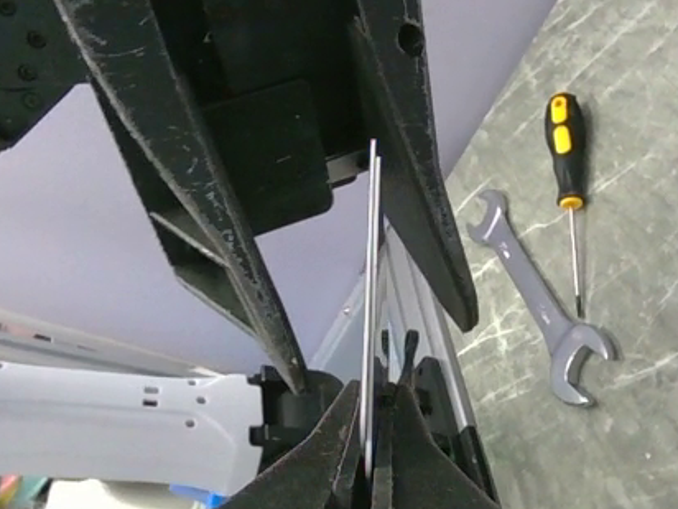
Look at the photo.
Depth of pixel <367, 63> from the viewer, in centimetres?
about 20.3 centimetres
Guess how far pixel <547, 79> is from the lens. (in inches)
about 21.3 inches
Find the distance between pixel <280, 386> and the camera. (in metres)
about 0.461 metres
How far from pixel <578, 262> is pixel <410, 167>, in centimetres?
about 27.6 centimetres
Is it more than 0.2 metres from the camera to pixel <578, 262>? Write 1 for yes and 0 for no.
1
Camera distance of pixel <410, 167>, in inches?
about 7.9 inches
